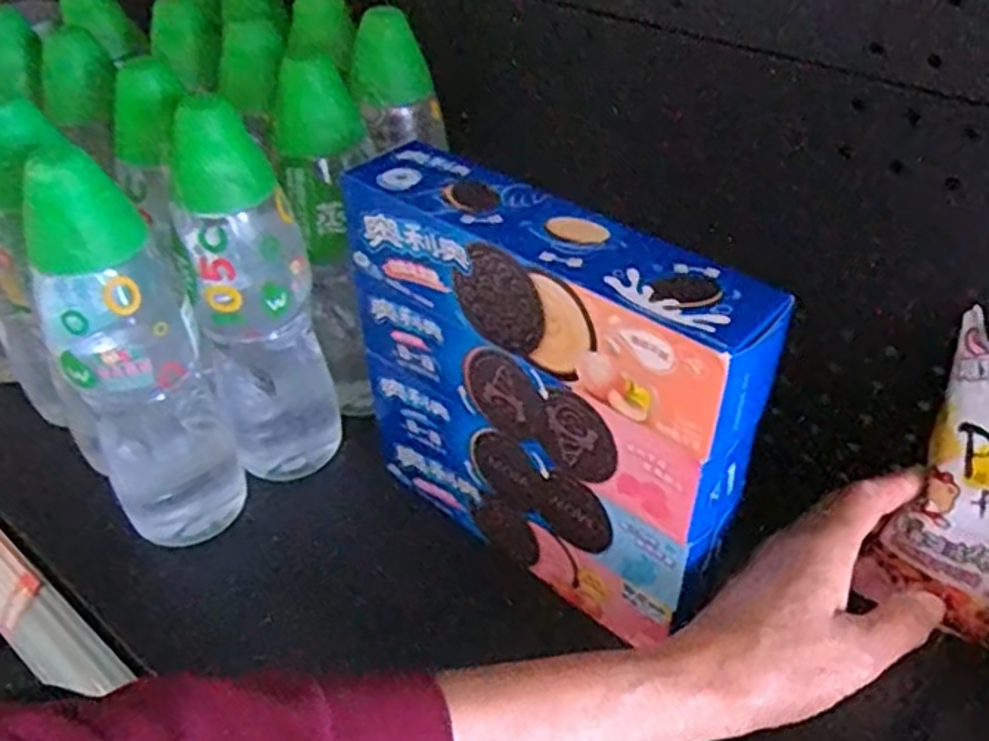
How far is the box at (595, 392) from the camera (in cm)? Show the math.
Opposite edges: (343, 201), (774, 380)
Real size ≈ 23.8 cm
Size in the image = sqrt((774 - 343)^2 + (380 - 201)^2) = 467 px
Focal length ≈ 840 px
Depth = focal length * real size / size in the image = 840 * 23.8 / 467 = 42.8 cm
